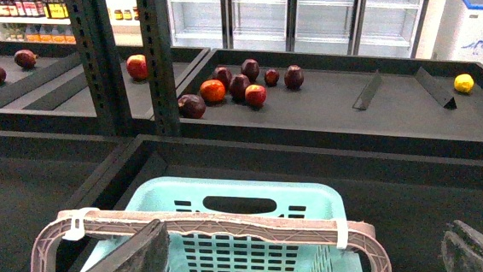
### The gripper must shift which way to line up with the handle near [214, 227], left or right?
left

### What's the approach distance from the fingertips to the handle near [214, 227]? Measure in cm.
14

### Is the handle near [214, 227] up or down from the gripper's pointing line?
down

